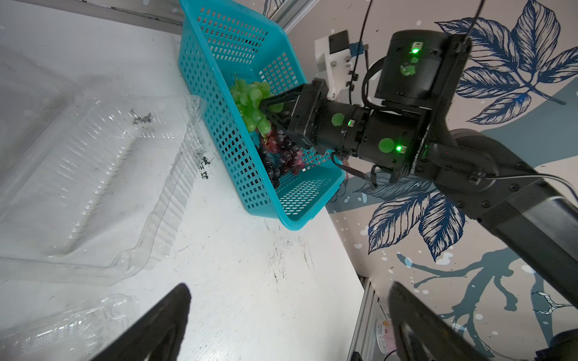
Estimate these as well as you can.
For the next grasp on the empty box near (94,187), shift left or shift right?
left
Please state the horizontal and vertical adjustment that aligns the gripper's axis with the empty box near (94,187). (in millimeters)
left: 211 mm, down: 21 mm
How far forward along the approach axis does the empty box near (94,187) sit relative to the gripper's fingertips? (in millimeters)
130 mm
